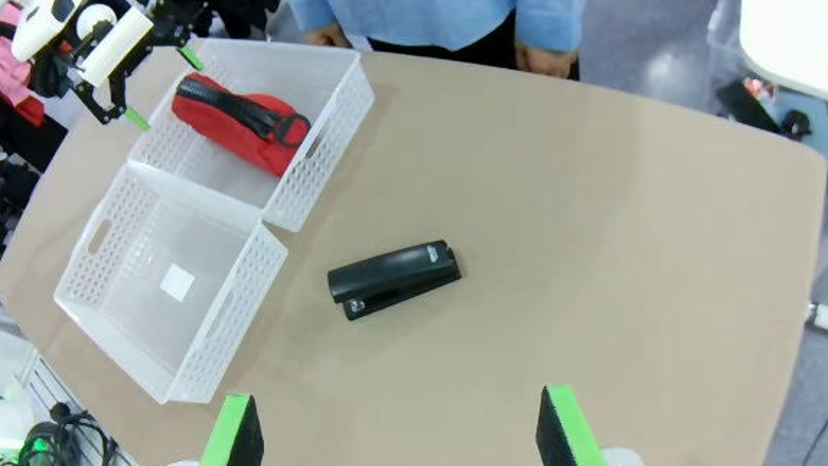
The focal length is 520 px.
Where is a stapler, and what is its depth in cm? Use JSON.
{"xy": [394, 279], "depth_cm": 46.3}
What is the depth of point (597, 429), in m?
0.39
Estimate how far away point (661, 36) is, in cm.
154.6
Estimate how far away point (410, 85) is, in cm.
60.3
